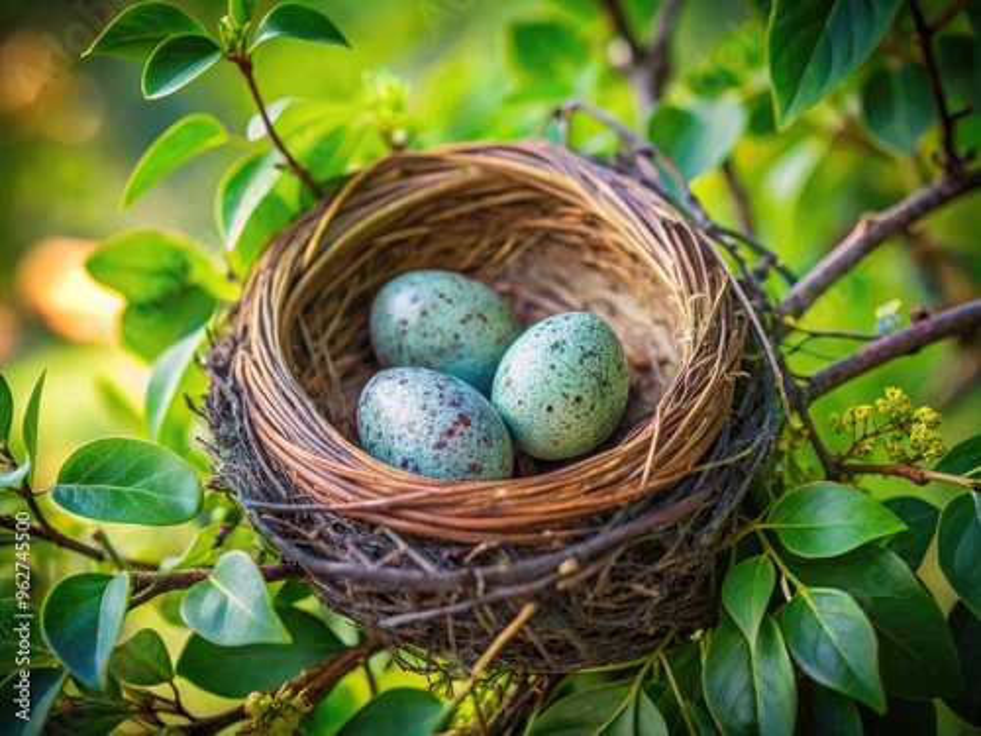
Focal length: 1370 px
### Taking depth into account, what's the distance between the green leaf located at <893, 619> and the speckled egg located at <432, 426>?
3.4 in.

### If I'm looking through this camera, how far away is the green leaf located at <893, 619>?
8.7 in.

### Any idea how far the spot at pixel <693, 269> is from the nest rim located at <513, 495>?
2.4 in.

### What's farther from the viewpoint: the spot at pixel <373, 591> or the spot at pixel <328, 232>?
The spot at pixel <328, 232>.

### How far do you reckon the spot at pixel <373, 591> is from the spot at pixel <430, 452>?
1.5 in.

